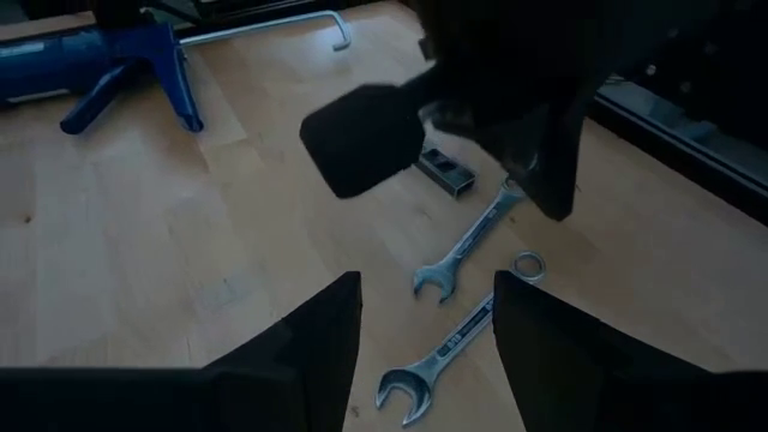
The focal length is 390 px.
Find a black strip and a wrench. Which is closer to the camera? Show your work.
Black strip: pixel (673, 150), depth ≈ 33.5 cm
Wrench: pixel (438, 274), depth ≈ 26.4 cm
Depths: 26.4 < 33.5
Closer to the camera: wrench
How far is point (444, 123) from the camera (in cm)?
17.5
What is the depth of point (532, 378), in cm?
8.0
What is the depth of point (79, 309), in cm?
24.5
